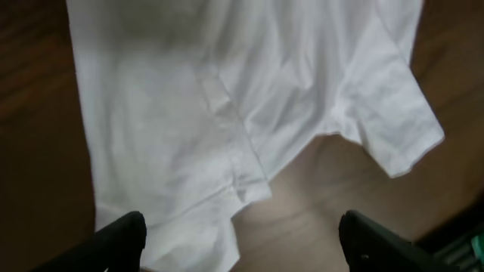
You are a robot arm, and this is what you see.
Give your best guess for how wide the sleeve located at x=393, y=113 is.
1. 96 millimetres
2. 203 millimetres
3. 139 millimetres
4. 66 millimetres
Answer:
1. 96 millimetres
